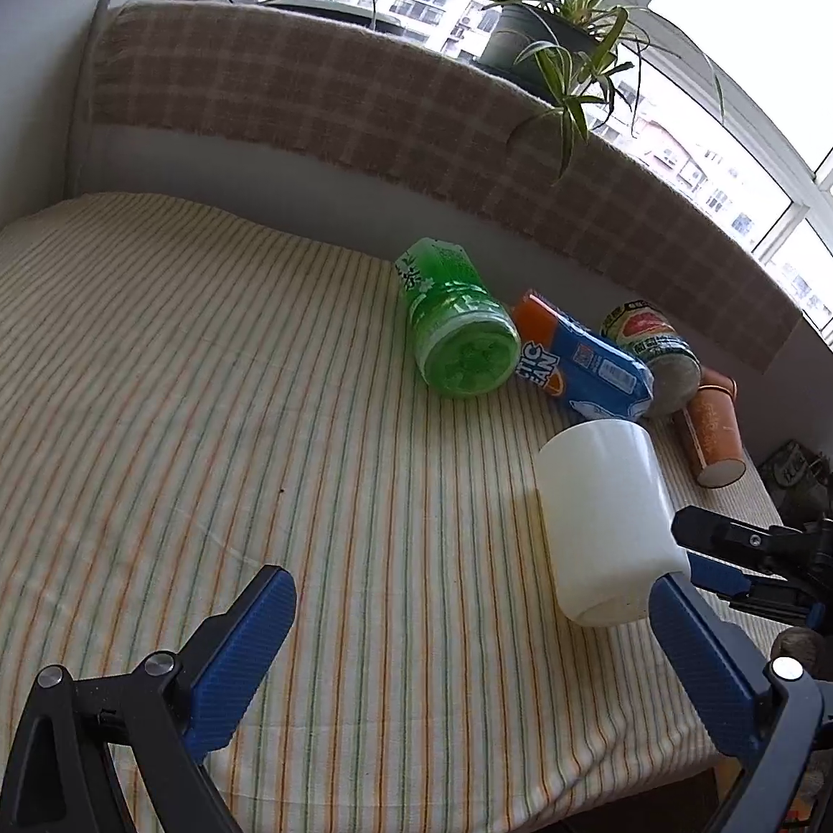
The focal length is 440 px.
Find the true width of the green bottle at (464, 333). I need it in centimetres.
5.6 cm
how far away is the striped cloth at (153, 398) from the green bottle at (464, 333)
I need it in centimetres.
17.3 cm
